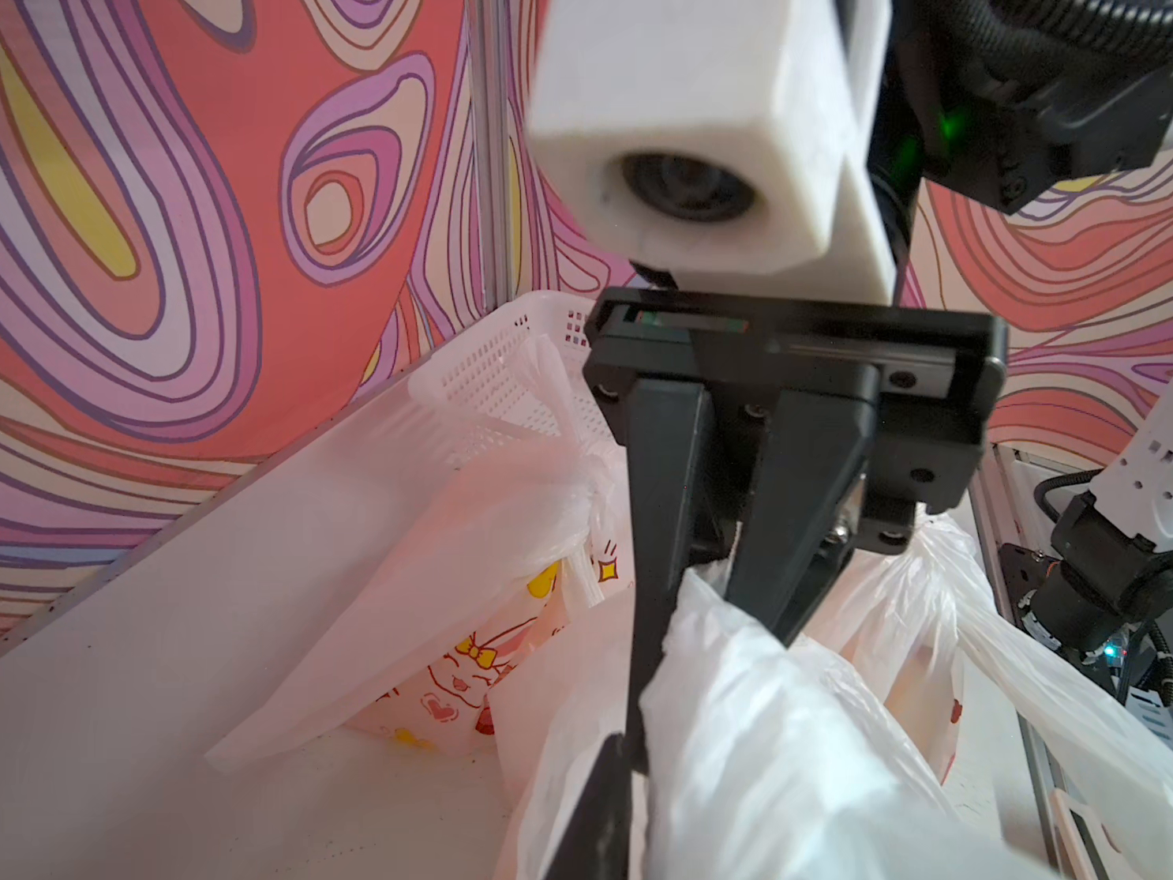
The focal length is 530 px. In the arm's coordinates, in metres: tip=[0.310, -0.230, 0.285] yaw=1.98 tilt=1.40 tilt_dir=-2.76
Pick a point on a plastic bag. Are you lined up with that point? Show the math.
Plastic bag: pixel (537, 495)
Spot straight below the gripper: below the image
Offset right in the image ≈ -0.058 m
Offset up in the image ≈ 0.184 m
Image right, in the arm's axes = (cos(yaw), sin(yaw)) = (cos(1.98), sin(1.98)) = (-0.398, 0.917)
Image up, in the arm's axes = (-sin(yaw), cos(yaw)) = (-0.917, -0.398)
Move = offset right · image right + offset up · image up = -0.058 · (-0.398, 0.917) + 0.184 · (-0.917, -0.398) = (-0.146, -0.126) m
Goal = tip + move = (0.310, -0.230) + (-0.146, -0.126) = (0.164, -0.356) m
Length of the move = √((-0.146)² + (-0.126)²) = 0.193 m
Lined up (within 0.02 m)? 0.193 ≥ 0.02, so no
